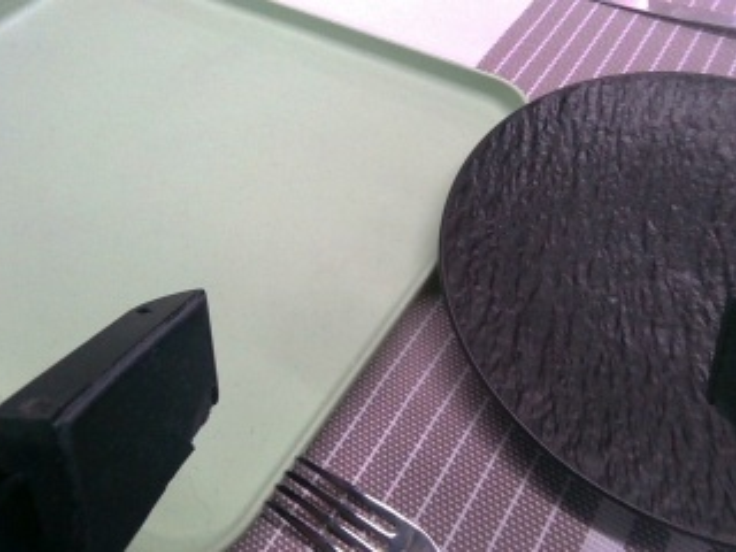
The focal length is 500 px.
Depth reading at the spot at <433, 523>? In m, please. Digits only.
0.170
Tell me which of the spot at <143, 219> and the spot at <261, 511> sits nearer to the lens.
spot at <261, 511>
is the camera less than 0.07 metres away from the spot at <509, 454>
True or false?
false
